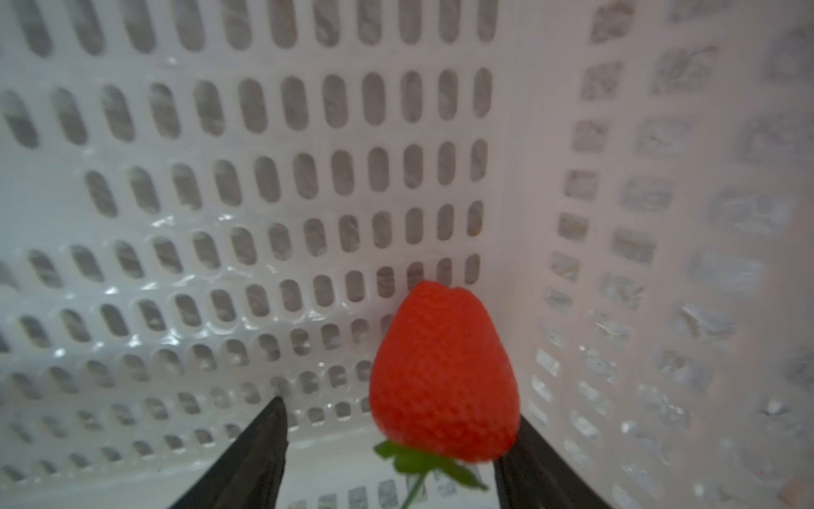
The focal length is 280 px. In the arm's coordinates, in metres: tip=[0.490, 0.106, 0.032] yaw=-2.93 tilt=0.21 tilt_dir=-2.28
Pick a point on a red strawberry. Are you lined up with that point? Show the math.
Red strawberry: pixel (445, 398)
Going straight down, the gripper lands at: (392, 413)
Gap right in the picture ≈ 0.009 m
Gap up in the picture ≈ 0.026 m
Picture right, in the arm's axes = (cos(yaw), sin(yaw)) = (cos(-2.93), sin(-2.93)) = (-0.978, -0.210)
Picture up, in the arm's axes = (-sin(yaw), cos(yaw)) = (0.210, -0.978)
Move = gap right × picture right + gap up × picture up = 0.009 × (-0.978, -0.210) + 0.026 × (0.210, -0.978) = (-0.003, -0.027) m
New position = tip + move = (0.490, 0.106) + (-0.003, -0.027) = (0.487, 0.079) m
Length of the move = √((-0.003)² + (-0.027)²) = 0.027 m
Lined up (within 0.02 m)? 0.027 ≥ 0.02, so no
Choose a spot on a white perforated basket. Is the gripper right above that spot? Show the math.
White perforated basket: pixel (261, 161)
Going straight down, the gripper lands at: (392, 413)
Gap right in the picture ≈ -0.034 m
Gap up in the picture ≈ 0.075 m
Picture right, in the arm's axes = (cos(yaw), sin(yaw)) = (cos(-2.93), sin(-2.93)) = (-0.978, -0.210)
Picture up, in the arm's axes = (-sin(yaw), cos(yaw)) = (0.210, -0.978)
Move = gap right × picture right + gap up × picture up = -0.034 × (-0.978, -0.210) + 0.075 × (0.210, -0.978) = (0.049, -0.066) m
New position = tip + move = (0.490, 0.106) + (0.049, -0.066) = (0.539, 0.040) m
Length of the move = √(0.049² + (-0.066)²) = 0.082 m
Lined up (within 0.02 m)? 0.082 ≥ 0.02, so no
